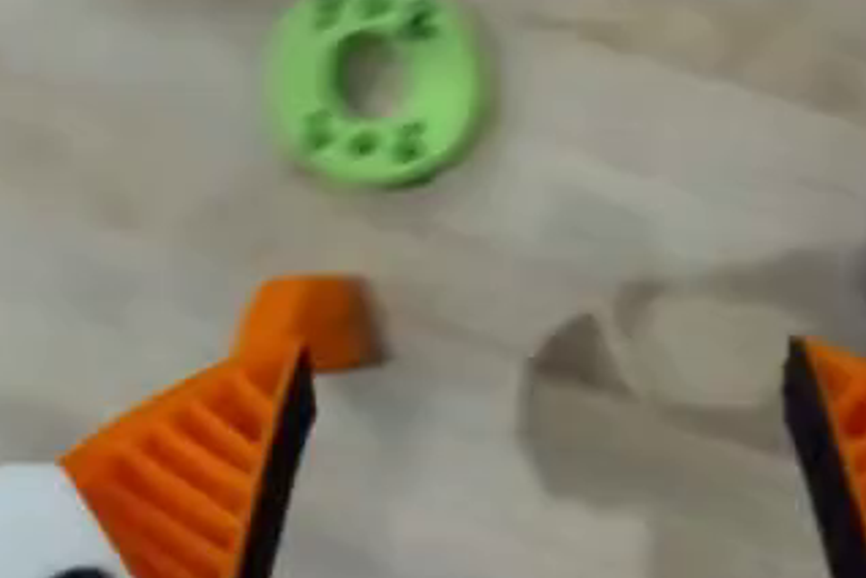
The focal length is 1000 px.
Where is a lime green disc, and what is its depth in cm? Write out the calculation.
Position in the image: (390, 151)
Opposite edges: (268, 80), (486, 80)
Apparent size = 486 − 268 = 218 px
True size ≈ 9.0 cm
Depth = focal length × true size ÷ apparent size = 1000 × 9.0 ÷ 218 = 41.3 cm
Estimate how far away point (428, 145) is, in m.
0.398
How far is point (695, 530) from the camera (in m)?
0.409
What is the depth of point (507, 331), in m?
0.418
